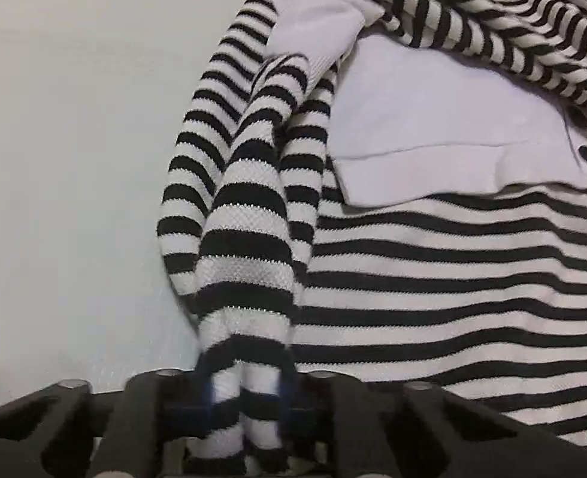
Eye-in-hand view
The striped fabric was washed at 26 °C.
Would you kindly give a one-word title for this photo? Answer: Stripes
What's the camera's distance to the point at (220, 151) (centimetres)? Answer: 20.3 centimetres
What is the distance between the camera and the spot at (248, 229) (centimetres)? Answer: 15.7 centimetres
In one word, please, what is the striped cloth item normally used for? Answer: Wearing
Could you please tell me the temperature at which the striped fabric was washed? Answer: The striped fabric was washed at 26 °C.
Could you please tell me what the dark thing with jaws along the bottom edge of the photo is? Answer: It is the gripper of the robot or hand-held device that took the photo.
